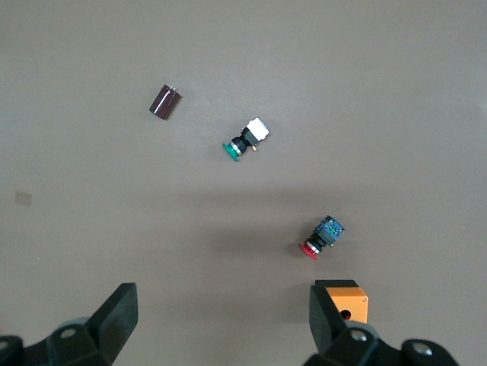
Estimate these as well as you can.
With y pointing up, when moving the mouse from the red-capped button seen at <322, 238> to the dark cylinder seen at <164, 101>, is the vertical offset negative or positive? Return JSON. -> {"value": "positive"}
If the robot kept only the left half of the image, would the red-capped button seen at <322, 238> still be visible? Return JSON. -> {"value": "no"}
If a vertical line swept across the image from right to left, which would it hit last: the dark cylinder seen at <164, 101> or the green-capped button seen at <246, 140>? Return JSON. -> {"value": "the dark cylinder"}
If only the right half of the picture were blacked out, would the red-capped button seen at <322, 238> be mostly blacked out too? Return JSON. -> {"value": "yes"}
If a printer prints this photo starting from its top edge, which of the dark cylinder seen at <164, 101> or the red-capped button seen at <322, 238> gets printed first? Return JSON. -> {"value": "the dark cylinder"}
